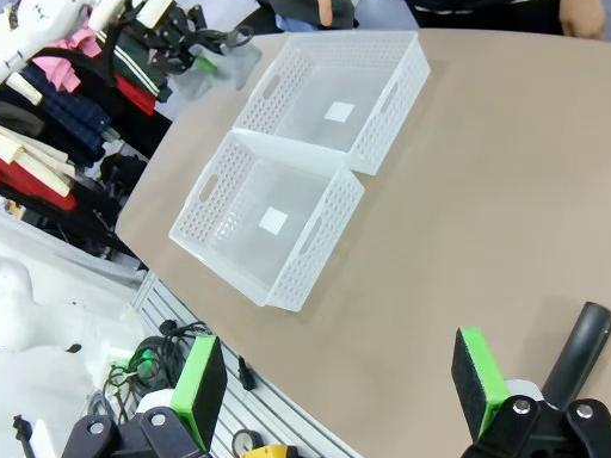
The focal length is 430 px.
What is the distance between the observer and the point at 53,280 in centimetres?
180.9

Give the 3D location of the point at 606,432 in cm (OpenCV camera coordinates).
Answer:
(7.0, 4.9, 7.6)

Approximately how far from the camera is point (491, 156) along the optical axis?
489 mm

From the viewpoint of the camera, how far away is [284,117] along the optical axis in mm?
772

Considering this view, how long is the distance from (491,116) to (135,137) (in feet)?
6.506

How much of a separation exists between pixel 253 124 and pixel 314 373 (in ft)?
1.455

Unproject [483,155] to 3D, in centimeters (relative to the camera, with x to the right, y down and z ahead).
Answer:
(21.8, -9.0, 49.7)

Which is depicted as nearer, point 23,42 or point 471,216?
point 471,216

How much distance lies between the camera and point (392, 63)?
0.640 m

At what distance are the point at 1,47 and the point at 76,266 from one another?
1.744 metres

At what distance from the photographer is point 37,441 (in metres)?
1.008

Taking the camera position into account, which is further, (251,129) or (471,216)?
(251,129)

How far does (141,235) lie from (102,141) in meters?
1.228

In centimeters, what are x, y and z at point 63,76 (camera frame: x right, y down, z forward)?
(-103.9, -63.6, 157.5)

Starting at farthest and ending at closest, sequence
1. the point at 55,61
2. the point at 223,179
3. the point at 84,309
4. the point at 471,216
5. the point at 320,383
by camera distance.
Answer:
the point at 55,61
the point at 84,309
the point at 223,179
the point at 320,383
the point at 471,216

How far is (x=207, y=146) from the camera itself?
3.016ft

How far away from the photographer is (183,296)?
751mm

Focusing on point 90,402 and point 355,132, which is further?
point 90,402

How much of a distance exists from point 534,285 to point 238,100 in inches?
28.84

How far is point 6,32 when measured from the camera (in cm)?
144.4

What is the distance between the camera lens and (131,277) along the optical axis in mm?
2488

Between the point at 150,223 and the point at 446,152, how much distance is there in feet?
2.207

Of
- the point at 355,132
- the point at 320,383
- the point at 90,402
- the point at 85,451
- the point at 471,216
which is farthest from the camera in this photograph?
the point at 90,402
